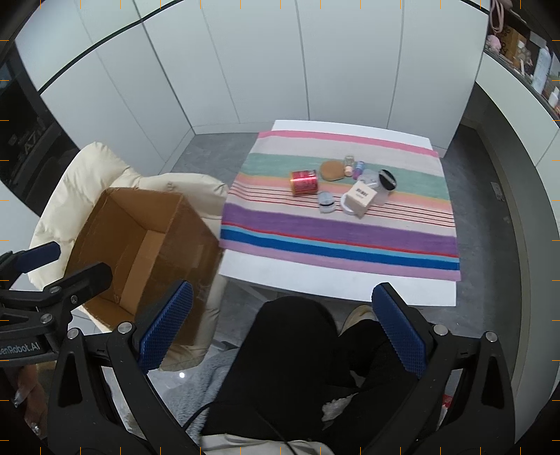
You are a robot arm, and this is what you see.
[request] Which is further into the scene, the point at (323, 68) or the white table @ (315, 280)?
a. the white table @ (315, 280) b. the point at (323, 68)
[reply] b.
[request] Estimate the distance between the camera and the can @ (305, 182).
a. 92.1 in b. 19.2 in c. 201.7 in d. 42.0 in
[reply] b.
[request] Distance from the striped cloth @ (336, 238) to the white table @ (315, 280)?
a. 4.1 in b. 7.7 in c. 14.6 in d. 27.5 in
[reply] a.
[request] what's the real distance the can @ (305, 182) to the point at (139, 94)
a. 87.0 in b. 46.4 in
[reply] b.
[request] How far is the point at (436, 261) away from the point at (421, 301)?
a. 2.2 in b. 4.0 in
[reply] b.
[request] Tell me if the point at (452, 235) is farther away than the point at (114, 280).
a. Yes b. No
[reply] b.
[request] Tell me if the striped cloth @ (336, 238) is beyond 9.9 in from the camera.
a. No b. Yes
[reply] b.
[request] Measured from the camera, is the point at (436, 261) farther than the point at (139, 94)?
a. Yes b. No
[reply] b.
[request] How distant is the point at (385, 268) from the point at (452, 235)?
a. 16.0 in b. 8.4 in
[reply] b.
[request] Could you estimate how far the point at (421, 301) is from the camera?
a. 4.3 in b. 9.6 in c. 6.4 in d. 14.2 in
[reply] d.
